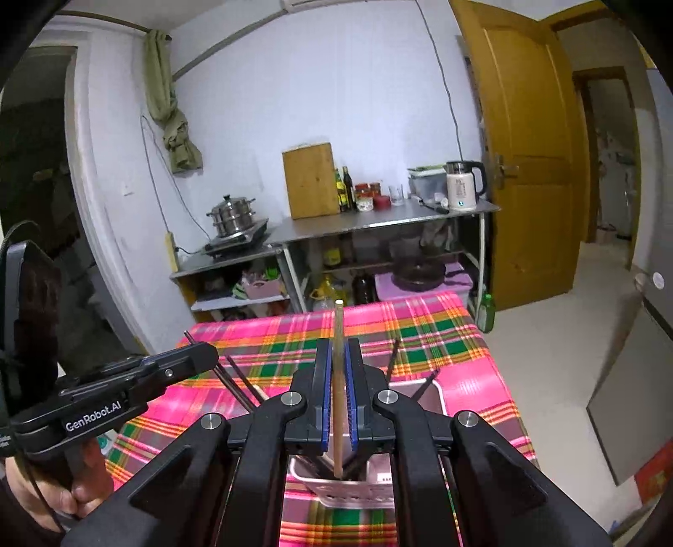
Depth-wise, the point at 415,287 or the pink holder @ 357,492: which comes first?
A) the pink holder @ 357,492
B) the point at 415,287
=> A
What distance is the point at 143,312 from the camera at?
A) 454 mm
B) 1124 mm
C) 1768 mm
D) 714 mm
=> B
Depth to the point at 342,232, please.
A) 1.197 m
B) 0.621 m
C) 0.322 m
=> A
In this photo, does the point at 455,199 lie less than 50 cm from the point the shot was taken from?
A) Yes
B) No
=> B
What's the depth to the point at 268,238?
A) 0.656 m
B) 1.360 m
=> B
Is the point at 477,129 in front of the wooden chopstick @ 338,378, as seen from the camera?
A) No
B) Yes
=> A
